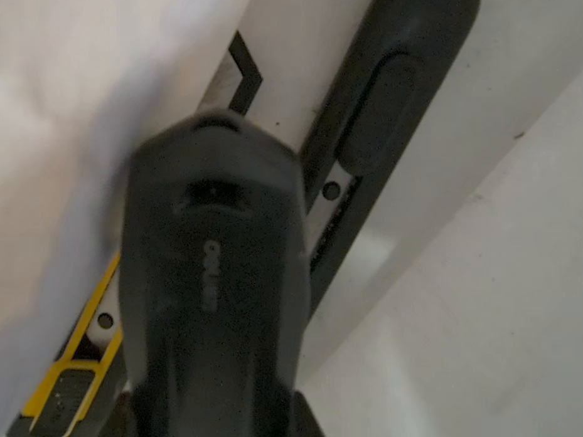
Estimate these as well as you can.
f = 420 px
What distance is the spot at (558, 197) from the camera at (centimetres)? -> 15.0 centimetres
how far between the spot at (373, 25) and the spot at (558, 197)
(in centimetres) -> 7.7 centimetres
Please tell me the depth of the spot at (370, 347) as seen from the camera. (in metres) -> 0.159 metres
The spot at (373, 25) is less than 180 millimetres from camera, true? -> yes
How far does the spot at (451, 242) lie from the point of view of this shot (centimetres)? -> 15.1 centimetres
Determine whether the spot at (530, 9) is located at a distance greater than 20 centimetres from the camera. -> no
